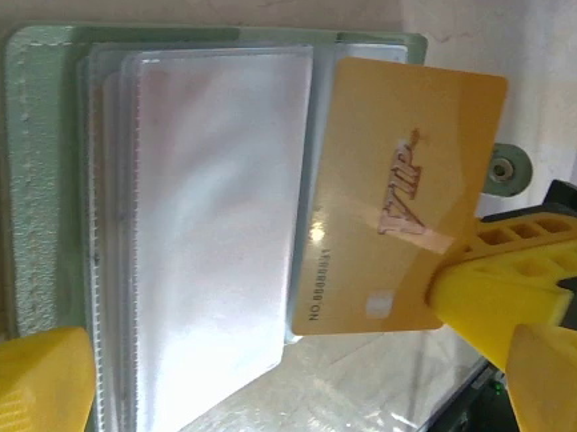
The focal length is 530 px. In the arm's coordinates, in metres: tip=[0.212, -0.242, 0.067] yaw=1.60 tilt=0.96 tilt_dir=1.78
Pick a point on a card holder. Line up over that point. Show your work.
Card holder: pixel (37, 170)
Spot straight below the gripper: (157, 289)
Error right in the picture ≈ -0.018 m
Error up in the picture ≈ 0.032 m
Picture right, in the arm's axes = (cos(yaw), sin(yaw)) = (cos(1.60), sin(1.60)) = (-0.029, 1.000)
Picture up, in the arm's axes = (-sin(yaw), cos(yaw)) = (-1.000, -0.029)
Move = error right × picture right + error up × picture up = -0.018 × (-0.029, 1.000) + 0.032 × (-1.000, -0.029) = (-0.031, -0.019) m
New position = tip + move = (0.212, -0.242) + (-0.031, -0.019) = (0.181, -0.261) m
Length of the move = √((-0.031)² + (-0.019)²) = 0.036 m
Lined up already (within 0.02 m)? 0.036 ≥ 0.02, so no
